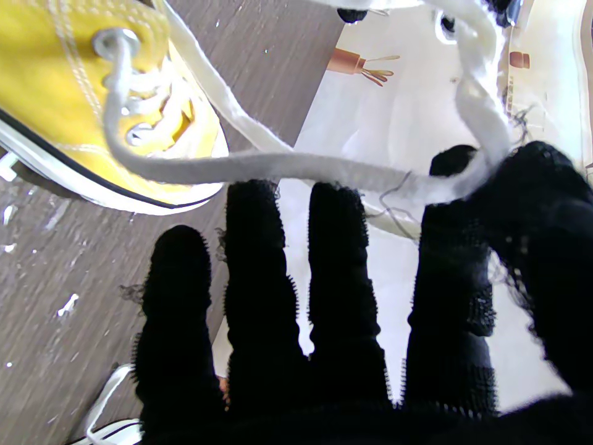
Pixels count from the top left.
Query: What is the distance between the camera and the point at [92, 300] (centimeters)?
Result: Roughly 22.7 cm.
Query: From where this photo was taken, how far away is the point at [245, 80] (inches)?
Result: Maybe 13.6 in.
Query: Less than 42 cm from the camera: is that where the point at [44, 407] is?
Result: Yes
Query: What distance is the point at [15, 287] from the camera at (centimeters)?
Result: Close to 16.8 cm.
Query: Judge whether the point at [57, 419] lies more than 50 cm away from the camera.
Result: No
